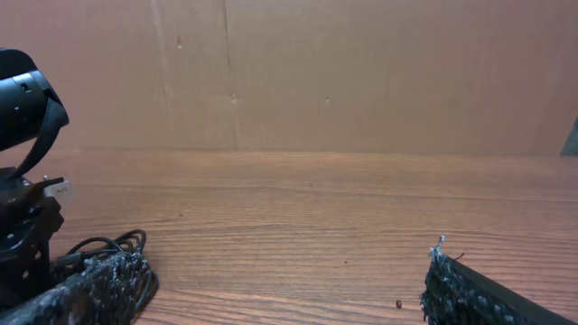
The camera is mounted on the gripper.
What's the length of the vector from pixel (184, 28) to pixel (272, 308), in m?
0.516

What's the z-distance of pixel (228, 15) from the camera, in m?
0.542

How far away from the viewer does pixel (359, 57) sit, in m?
0.546

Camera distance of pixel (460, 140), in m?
0.590

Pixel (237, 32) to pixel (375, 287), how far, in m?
0.486

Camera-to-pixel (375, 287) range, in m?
0.307

